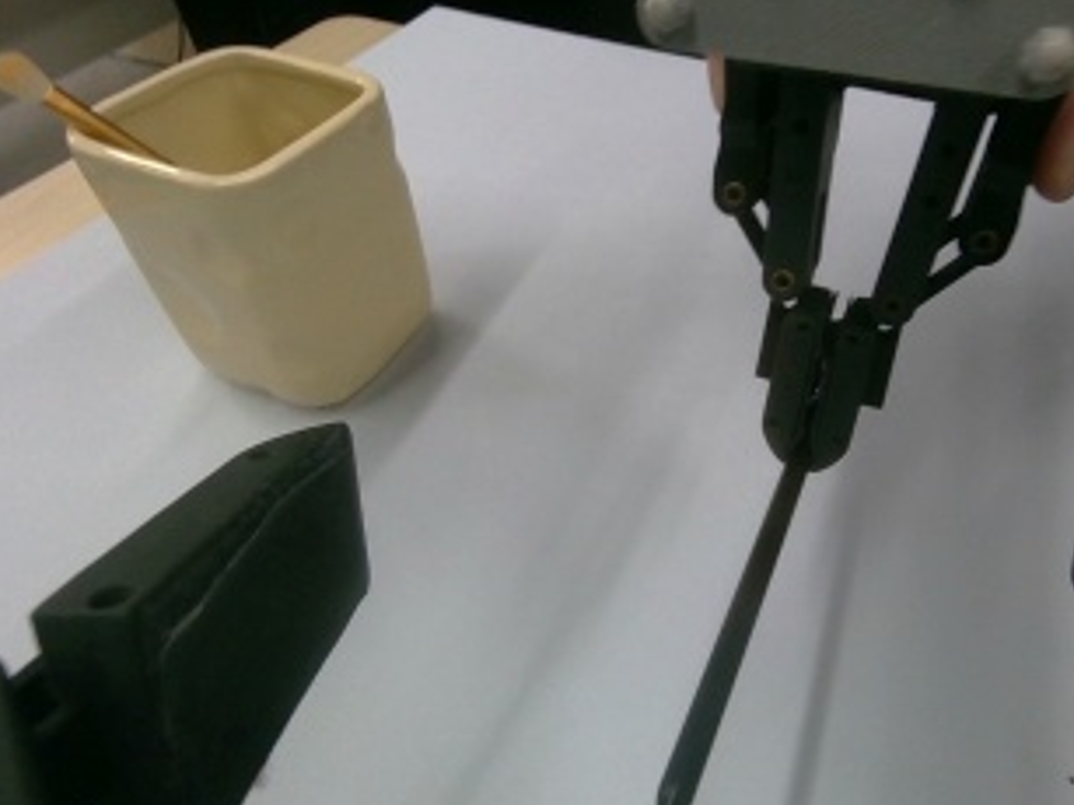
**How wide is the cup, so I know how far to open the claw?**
about 10.1 centimetres

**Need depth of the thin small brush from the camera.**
about 22.9 centimetres

